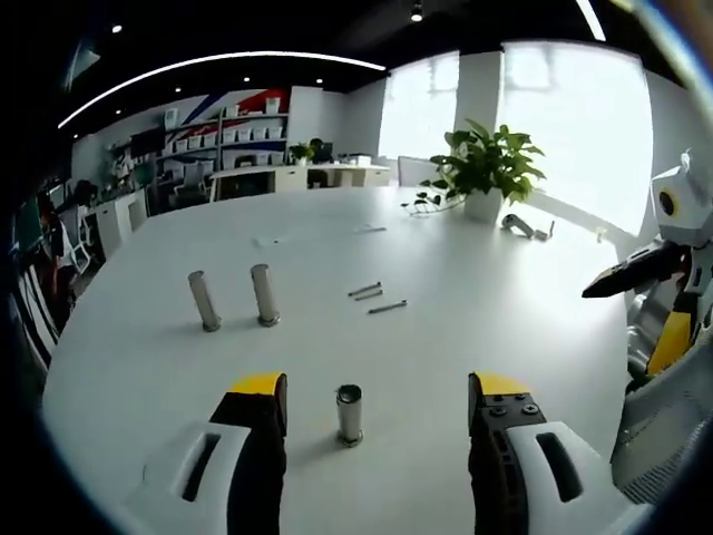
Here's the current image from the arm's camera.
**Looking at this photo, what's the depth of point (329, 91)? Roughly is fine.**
430cm

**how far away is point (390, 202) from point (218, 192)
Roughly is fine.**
479cm

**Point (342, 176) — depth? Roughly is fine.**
350cm

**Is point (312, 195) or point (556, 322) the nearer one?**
point (556, 322)

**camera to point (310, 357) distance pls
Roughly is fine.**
20cm

